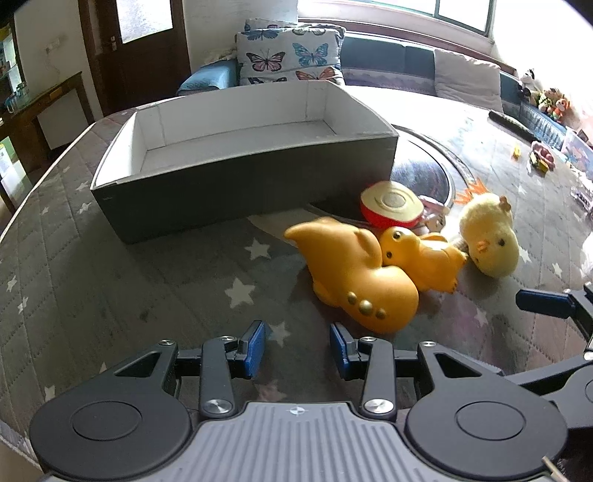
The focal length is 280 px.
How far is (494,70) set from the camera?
1.27 metres

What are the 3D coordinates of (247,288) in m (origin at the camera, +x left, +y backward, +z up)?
(0.039, -0.204, -0.021)

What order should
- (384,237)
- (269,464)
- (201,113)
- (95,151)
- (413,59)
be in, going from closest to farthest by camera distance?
1. (269,464)
2. (384,237)
3. (201,113)
4. (95,151)
5. (413,59)

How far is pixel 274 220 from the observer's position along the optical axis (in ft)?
0.82

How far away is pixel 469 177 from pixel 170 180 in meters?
0.35

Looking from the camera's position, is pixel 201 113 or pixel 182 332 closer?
pixel 182 332

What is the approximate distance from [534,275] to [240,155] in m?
0.30

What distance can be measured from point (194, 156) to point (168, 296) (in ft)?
0.65

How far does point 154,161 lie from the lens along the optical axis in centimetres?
30.6

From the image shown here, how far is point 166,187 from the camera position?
0.19m

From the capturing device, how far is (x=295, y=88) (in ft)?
1.06

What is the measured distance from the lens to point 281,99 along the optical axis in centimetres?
33.3

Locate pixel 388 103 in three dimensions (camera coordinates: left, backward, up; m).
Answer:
(-0.178, -0.463, 0.313)

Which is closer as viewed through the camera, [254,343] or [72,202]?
[254,343]

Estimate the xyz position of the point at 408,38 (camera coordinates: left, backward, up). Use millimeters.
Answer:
(-878, -1519, 1772)

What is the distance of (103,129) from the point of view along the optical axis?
443 mm

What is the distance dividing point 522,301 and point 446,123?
410 mm

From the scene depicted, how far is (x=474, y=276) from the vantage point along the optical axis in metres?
0.21

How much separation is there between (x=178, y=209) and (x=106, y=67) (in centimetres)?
242.7

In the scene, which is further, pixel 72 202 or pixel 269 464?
pixel 72 202

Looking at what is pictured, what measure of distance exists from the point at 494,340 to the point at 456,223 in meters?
0.13

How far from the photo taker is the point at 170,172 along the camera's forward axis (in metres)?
0.18

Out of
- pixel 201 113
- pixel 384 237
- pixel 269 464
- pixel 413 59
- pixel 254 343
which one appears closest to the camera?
pixel 269 464
